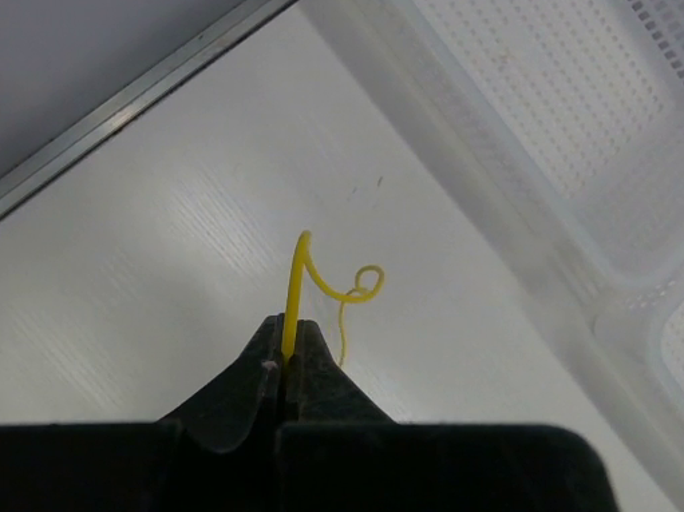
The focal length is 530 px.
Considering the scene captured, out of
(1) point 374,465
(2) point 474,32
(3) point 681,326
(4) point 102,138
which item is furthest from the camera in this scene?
(3) point 681,326

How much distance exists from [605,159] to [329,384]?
0.46 m

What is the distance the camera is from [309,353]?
11.1 cm

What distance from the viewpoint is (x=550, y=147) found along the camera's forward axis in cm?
45.8

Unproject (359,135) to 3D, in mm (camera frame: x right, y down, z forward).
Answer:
(13, -95, 419)

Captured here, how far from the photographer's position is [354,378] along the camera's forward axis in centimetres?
41.5

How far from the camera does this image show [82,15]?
28.7 centimetres

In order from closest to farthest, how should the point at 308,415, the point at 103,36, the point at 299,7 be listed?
the point at 308,415
the point at 103,36
the point at 299,7

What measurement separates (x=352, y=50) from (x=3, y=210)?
28.7 cm

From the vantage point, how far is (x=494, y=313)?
44.8 centimetres

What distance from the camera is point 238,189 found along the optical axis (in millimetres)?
393

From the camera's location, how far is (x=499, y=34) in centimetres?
44.5

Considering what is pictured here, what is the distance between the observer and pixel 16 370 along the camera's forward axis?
1.145 ft

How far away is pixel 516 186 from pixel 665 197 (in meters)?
0.12

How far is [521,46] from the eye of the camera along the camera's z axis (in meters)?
0.45

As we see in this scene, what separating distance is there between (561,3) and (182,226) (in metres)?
0.37

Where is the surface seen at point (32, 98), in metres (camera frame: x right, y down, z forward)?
(-0.195, -0.100, 0.320)

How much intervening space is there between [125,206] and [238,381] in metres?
0.32

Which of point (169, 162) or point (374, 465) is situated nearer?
point (374, 465)

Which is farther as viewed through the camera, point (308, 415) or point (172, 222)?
point (172, 222)

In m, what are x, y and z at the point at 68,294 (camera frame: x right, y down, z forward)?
(-0.194, 0.028, 0.359)

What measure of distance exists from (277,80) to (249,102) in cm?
2.8

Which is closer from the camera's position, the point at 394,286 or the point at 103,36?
the point at 103,36
